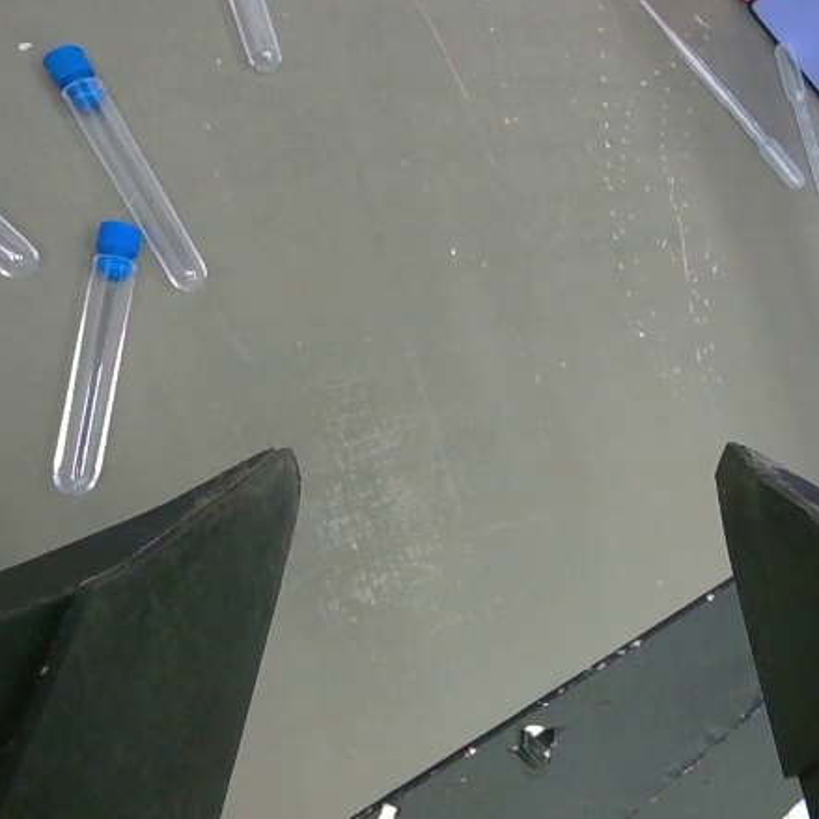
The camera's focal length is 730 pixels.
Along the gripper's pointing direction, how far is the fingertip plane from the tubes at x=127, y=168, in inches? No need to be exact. 5 inches
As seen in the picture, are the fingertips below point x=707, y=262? yes
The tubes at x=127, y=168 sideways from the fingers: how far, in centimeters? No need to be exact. left: 13 centimeters
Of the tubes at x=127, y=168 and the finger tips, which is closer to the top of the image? the tubes at x=127, y=168
